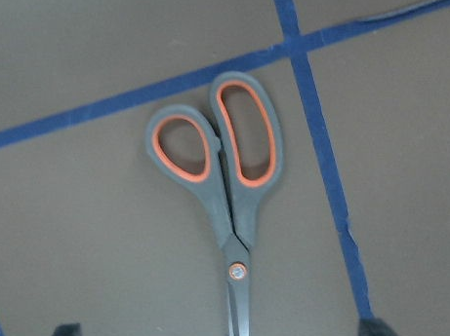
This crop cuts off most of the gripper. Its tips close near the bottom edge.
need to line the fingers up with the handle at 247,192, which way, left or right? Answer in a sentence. Relative to the end effector, the handle at 247,192 falls on the right.
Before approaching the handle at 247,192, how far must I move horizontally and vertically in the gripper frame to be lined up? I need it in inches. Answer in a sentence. Move the gripper 1.0 inches to the right and 1.3 inches up.
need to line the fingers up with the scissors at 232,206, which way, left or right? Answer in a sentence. Relative to the end effector, the scissors at 232,206 falls on the right.
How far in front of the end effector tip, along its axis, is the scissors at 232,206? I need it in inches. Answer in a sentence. To be level with the scissors at 232,206, the gripper must still advance 4.5 inches.
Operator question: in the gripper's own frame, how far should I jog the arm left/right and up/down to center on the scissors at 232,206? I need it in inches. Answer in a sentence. Move the gripper 0.7 inches to the right and 0.9 inches up.
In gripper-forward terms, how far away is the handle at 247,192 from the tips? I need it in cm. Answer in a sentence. Moving straight along its axis, the tool tip reaches the level of the handle at 247,192 after 11.1 centimetres.
